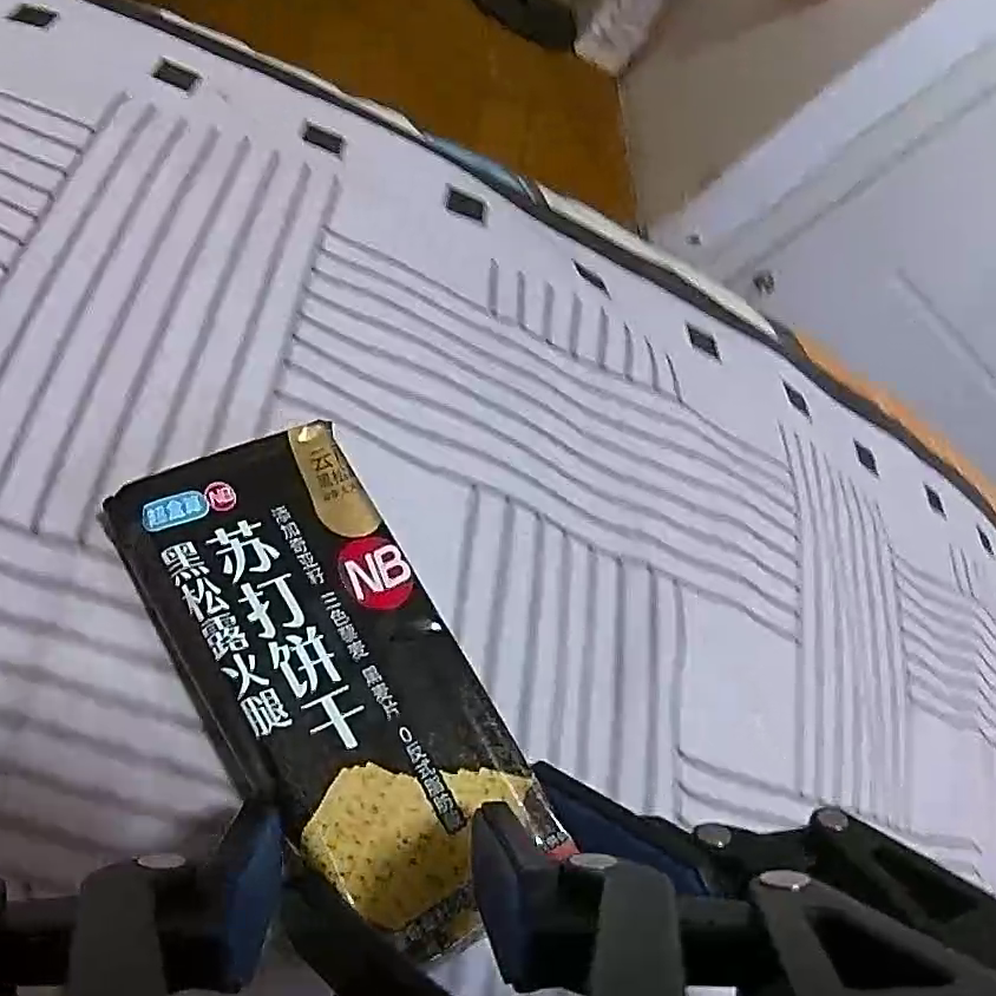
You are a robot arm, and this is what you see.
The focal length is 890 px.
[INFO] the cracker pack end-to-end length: 11.4 cm
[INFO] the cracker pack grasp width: 5.2 cm
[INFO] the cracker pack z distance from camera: 17.3 cm
